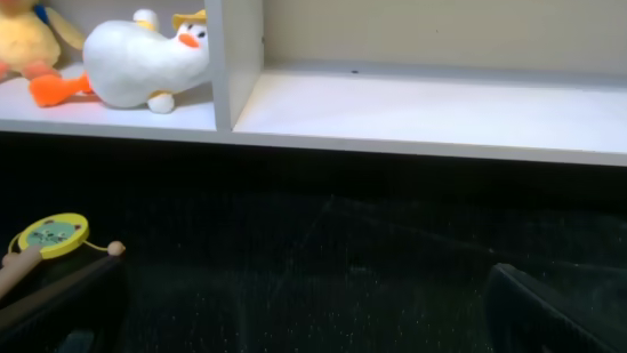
Operator: The plush duck at <17, 23> sits on which side of the fingers, left or right?
Robot: left
Operator: How far past the fingertips, in the pointing direction, is the plush duck at <17, 23>? Report lengths in centimeters. A rough figure will do.
Robot: ~32 cm
